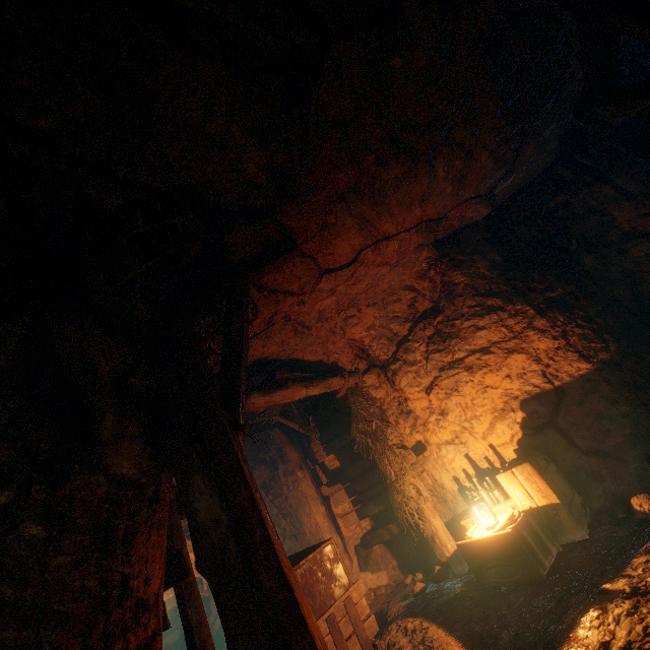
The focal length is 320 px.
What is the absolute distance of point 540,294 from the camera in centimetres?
514

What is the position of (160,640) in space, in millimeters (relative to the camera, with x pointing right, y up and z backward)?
(-1142, -2196, -2264)

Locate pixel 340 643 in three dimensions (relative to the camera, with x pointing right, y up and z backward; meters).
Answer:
(0.21, -4.22, -4.31)

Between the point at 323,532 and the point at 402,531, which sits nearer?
the point at 402,531

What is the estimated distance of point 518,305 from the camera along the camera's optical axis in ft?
17.4

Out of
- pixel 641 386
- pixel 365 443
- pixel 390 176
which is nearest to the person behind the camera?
pixel 390 176

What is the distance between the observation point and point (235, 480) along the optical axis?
7.66 feet

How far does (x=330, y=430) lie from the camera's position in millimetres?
7773

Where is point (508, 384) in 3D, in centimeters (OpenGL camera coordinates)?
(312, -101, -554)

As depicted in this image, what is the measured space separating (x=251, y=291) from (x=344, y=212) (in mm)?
1501

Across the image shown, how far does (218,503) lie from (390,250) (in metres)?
3.85

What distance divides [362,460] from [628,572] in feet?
15.1

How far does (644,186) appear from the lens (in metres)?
4.27

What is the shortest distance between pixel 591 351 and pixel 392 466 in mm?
3809

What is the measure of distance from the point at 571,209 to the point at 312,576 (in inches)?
270

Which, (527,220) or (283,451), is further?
(283,451)

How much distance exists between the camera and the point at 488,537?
14.8 ft

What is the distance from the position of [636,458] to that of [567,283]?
2527 mm

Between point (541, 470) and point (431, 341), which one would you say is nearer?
point (541, 470)

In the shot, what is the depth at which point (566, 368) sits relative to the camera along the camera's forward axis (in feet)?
16.2

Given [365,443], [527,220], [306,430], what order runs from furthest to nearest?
[306,430] → [365,443] → [527,220]

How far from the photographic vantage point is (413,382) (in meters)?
6.43

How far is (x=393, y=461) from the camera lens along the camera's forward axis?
6301mm
